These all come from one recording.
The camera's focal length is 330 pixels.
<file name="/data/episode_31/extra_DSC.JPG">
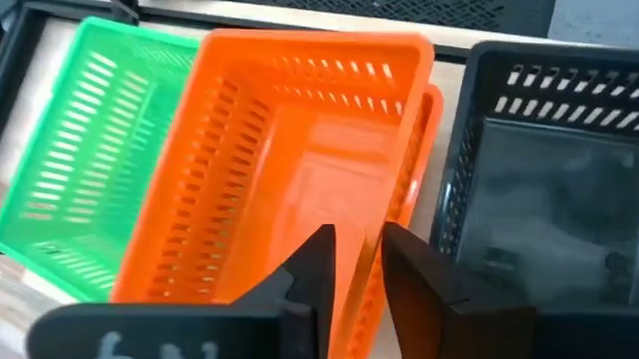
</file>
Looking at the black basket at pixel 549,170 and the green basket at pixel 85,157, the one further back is the green basket.
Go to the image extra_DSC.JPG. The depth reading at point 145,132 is 26 cm.
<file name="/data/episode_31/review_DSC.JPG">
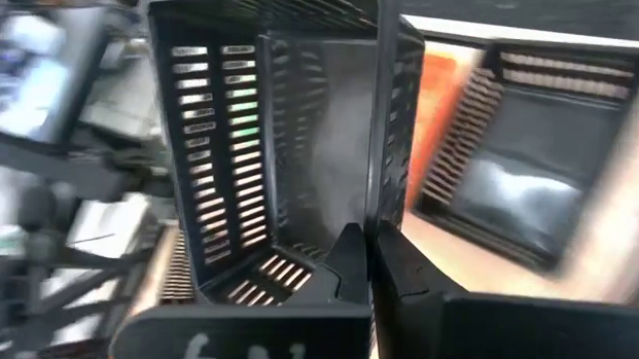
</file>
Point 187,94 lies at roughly 15 cm from the camera.
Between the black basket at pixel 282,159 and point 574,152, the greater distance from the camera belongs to point 574,152.
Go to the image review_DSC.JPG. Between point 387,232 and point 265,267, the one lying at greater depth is point 265,267.
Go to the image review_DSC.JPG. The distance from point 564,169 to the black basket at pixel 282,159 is 25 cm.
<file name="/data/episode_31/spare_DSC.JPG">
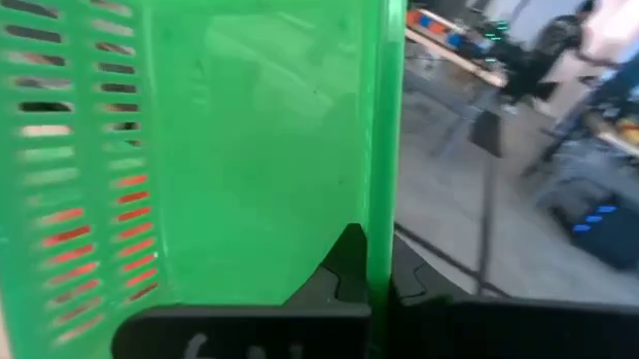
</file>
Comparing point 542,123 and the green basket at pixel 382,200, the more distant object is point 542,123.
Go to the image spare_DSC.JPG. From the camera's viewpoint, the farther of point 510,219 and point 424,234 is point 510,219.
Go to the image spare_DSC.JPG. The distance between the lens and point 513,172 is 369 cm.
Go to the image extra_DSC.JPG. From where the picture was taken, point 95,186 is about 25 cm away.
